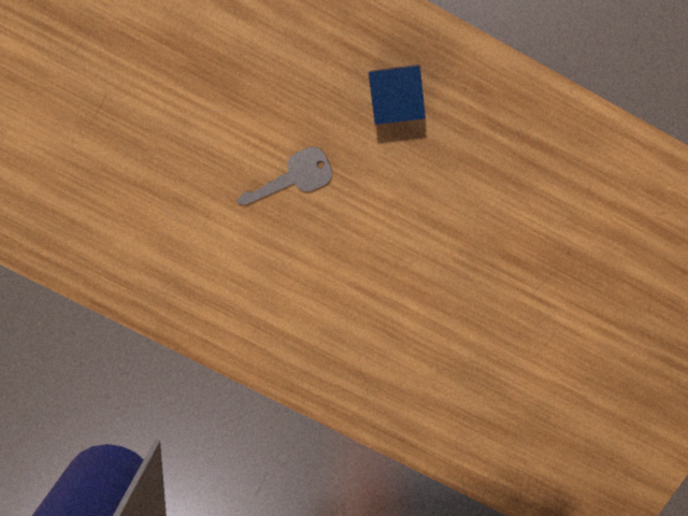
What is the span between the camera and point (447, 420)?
1.366 ft

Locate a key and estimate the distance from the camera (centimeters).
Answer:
(297, 174), 38.4 centimeters

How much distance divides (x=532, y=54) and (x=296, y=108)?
0.12 m

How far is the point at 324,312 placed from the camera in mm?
406

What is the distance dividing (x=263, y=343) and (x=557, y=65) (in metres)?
0.20

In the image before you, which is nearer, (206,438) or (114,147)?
(114,147)

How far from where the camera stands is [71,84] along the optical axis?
38.6 cm

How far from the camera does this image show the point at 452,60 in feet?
1.20

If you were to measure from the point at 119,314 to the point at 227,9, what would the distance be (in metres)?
0.17

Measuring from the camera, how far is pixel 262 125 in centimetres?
38.3

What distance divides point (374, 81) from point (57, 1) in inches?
6.20

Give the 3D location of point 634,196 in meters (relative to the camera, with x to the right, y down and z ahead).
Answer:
(0.142, -0.030, 0.375)

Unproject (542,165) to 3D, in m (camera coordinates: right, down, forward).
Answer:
(0.097, -0.045, 0.375)

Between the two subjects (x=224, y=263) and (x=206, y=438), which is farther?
(x=206, y=438)

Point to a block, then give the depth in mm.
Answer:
(397, 94), 350 mm

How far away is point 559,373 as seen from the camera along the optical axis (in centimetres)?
40.3

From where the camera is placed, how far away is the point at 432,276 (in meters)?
0.40

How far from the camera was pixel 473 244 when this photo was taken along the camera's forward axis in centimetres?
38.9
